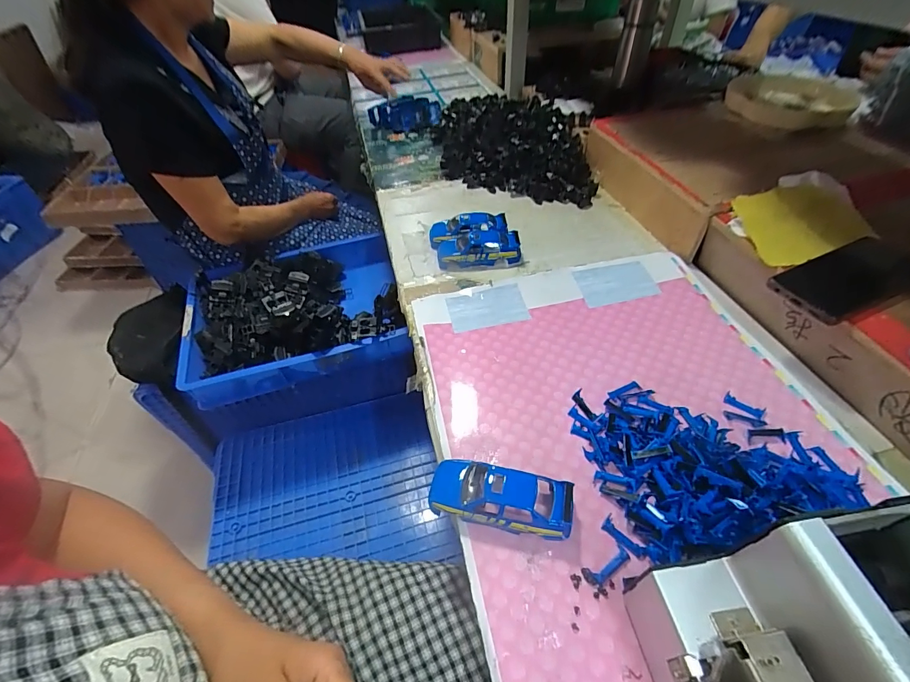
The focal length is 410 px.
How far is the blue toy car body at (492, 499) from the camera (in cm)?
37.2
